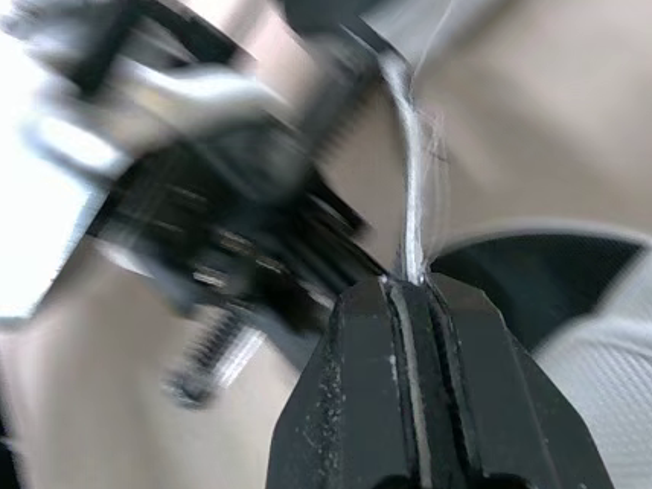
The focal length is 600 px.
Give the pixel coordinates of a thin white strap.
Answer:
[413, 194]

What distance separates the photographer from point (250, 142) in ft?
0.459

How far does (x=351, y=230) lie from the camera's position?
6.20 inches

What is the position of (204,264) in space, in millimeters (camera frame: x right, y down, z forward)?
(-28, 5, 140)

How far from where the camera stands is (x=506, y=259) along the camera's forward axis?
0.154 m

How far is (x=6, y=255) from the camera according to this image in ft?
0.405

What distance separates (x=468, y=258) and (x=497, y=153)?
3.9cm

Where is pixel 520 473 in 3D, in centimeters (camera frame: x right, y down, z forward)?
(1.9, 2.2, 5.6)

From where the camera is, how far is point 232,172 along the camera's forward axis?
13.6 cm

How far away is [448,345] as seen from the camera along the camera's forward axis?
68 millimetres

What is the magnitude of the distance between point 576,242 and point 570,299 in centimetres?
1.6

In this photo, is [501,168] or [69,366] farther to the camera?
[69,366]

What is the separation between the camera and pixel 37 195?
12.4cm

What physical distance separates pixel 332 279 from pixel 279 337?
0.063ft

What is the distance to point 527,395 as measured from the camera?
0.063 meters

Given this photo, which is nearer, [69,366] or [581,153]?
[581,153]

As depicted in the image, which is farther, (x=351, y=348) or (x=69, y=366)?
(x=69, y=366)
